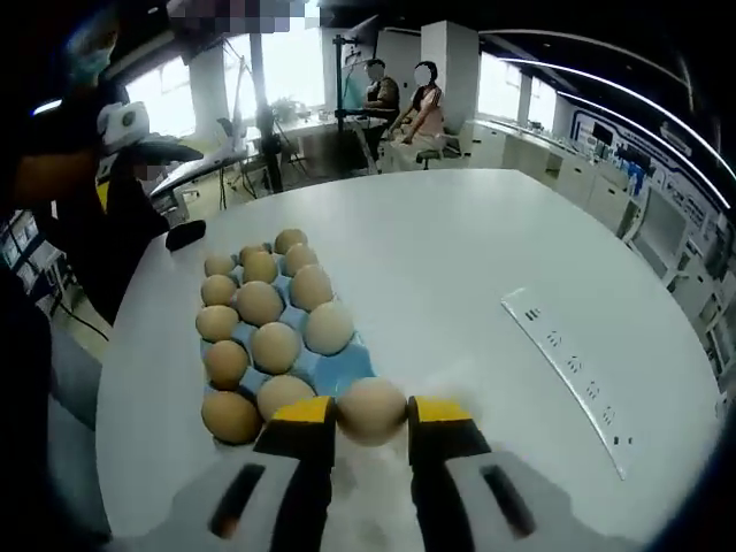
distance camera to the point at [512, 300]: 25.9 cm.
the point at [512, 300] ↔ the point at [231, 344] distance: 29.9 cm.
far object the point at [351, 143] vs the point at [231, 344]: The point at [351, 143].
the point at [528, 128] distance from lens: 384.2 cm.
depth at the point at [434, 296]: 26.8 cm.
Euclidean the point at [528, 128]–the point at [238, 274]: 632.2 cm.
